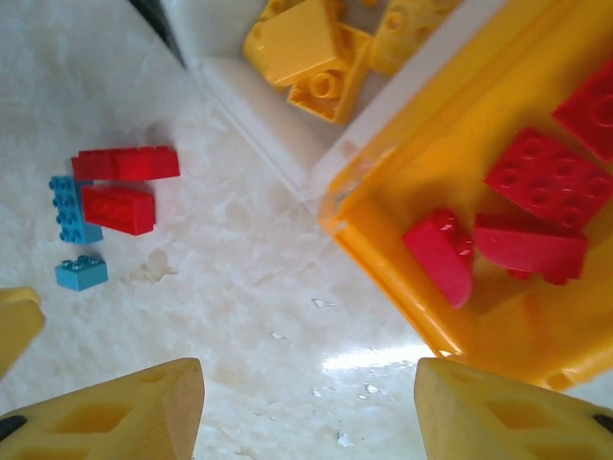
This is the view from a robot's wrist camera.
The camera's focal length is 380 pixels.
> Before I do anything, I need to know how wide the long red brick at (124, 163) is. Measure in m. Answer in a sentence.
The breadth of the long red brick at (124, 163) is about 0.026 metres.
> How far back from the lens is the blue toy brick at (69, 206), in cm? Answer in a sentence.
Relative to the camera, the blue toy brick at (69, 206) sits at a depth of 33.6 centimetres.
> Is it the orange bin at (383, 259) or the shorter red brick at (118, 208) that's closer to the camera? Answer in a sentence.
Looking at the orange bin at (383, 259) and the shorter red brick at (118, 208), the camera sits closer to the orange bin.
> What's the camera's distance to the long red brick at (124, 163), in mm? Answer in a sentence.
The distance between the lens and the long red brick at (124, 163) is 280 millimetres.
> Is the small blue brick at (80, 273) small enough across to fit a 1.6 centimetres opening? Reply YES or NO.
NO
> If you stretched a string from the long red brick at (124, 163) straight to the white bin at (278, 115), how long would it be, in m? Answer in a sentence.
The distance from the long red brick at (124, 163) to the white bin at (278, 115) is 0.135 metres.
